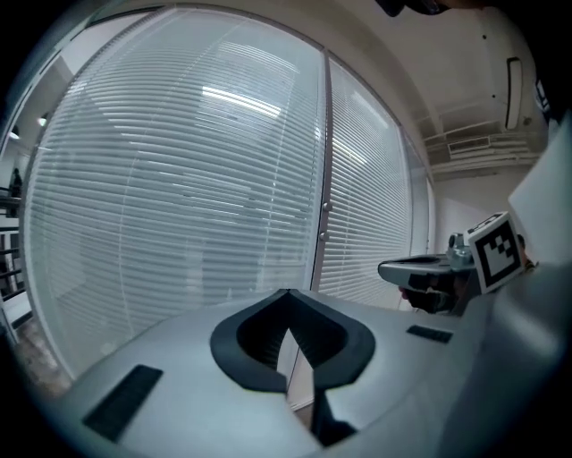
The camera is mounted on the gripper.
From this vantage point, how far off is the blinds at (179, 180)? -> Roughly 24.0 cm.
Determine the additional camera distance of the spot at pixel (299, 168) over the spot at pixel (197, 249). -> Roughly 11.9 cm.
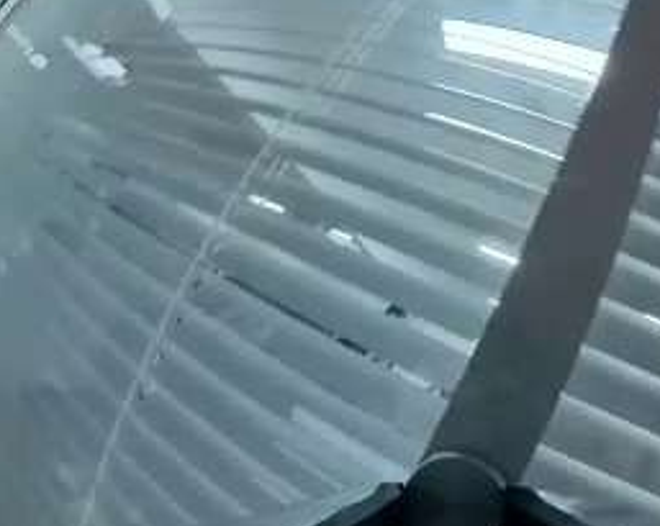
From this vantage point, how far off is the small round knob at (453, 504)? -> Roughly 9.8 cm.
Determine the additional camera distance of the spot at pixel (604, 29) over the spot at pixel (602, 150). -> Roughly 2.8 cm.
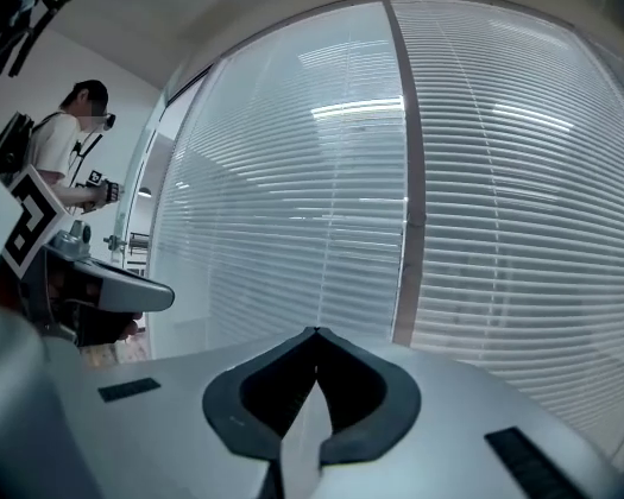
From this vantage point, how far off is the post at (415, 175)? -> Roughly 29.1 cm.
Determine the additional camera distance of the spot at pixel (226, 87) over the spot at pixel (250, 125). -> Roughly 11.6 cm.
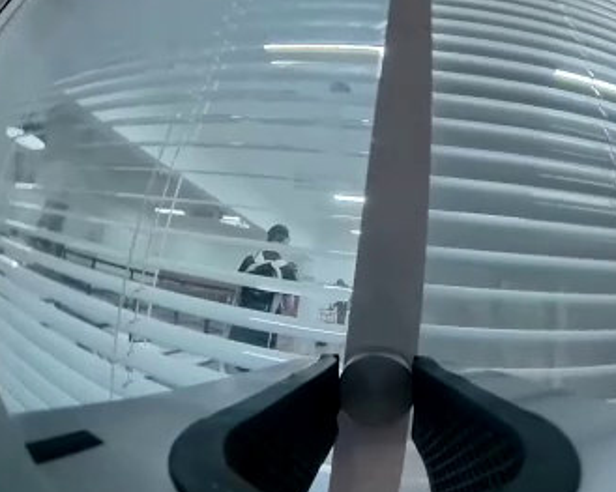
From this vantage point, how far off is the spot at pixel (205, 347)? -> Roughly 15.9 cm.
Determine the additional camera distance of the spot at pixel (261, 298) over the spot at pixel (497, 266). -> Roughly 4.1 cm.
